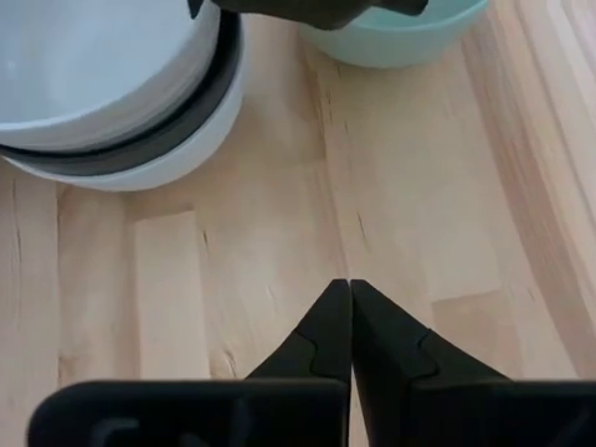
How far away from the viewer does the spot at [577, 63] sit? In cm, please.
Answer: 27.7
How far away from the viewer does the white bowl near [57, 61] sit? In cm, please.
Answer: 23.1
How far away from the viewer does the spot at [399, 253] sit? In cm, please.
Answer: 24.8
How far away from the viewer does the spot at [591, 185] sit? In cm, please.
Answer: 25.3
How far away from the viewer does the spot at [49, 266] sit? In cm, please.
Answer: 26.1
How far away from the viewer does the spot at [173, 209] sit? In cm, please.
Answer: 26.6
